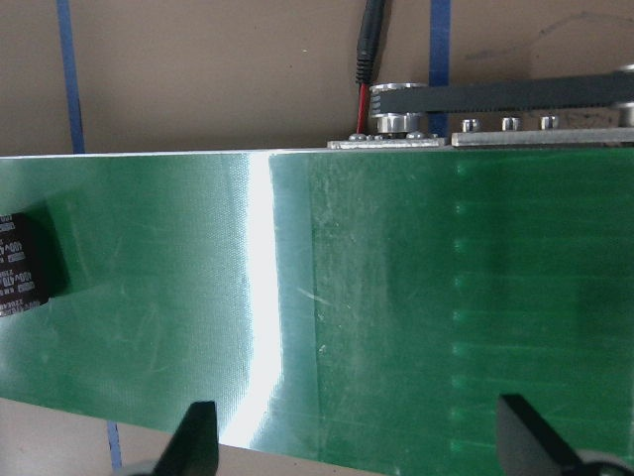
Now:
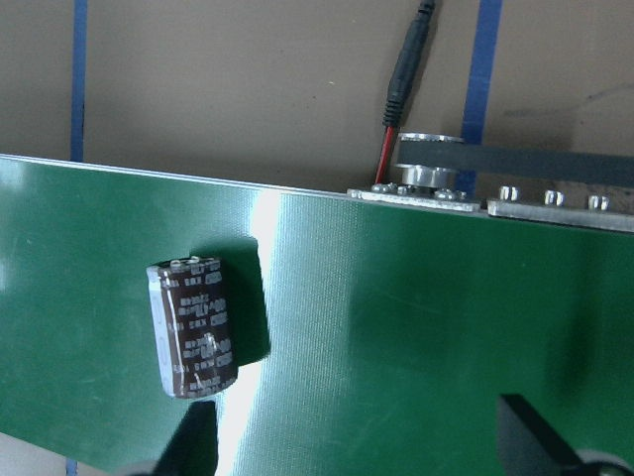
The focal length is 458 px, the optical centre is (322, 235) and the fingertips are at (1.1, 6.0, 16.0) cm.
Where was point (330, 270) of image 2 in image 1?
[319, 221]
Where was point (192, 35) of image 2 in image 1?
[170, 23]
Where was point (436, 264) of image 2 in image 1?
[413, 198]
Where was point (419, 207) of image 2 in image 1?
[391, 149]
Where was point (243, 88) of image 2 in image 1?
[223, 67]
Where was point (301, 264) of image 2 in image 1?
[292, 218]
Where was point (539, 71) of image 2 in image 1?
[493, 14]
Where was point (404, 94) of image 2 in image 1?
[372, 52]
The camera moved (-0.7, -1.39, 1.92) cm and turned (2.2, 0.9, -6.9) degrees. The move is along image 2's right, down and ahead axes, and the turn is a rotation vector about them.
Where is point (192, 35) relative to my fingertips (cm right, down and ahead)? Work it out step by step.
In image 1: (170, 23)
Lens distortion: small
Without the rotation = (170, 23) rotated by (-2.2, -0.9, 6.9) degrees = (190, 26)
Parallax in y = 26 - 35 = -9 px, too small to triangulate
Estimated depth ≈ 26.4 cm
Right of the camera = (x - centre x) × depth / focal length = (192 - 322) × 26.4 / 458 = -7.5 cm
Down from the camera = (y - centre y) × depth / focal length = (35 - 235) × 26.4 / 458 = -11.5 cm
From the fingertips = (right, down, depth) - fingertips = (-7.5, -11.5, 26.4) - (1.1, 6.0, 16.0) = (-8.6, -17.5, 10.4) cm
Would the fingertips close on that exact spot? no
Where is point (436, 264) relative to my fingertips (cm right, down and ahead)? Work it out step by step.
In image 1: (413, 198)
Lens distortion: small
Without the rotation = (413, 198) rotated by (-2.2, -0.9, 6.9) degrees = (408, 226)
Parallax in y = 226 - 264 = -38 px
Pixels from centre = 226 - 235 = -9 px
Depth = (focal length × move down - pixels from centre × move ahead) / parallax = (458 × (-1.39) - (-9) × 1.92) / (-38) = (-636.62 - (-17.28)) / (-38) = -619.34 / (-38) = 16.3 cm
Right of the camera = (x - centre x) × depth / focal length = (436 - 322) × 16.3 / 458 = 4.1 cm
Down from the camera = (y - centre y) × depth / focal length = (264 - 235) × 16.3 / 458 = 1.0 cm
From the fingertips = (right, down, depth) - fingertips = (4.1, 1.0, 16.3) - (1.1, 6.0, 16.0) = (3.0, -5.0, 0.3) cm
Would the fingertips close on that exact spot? no
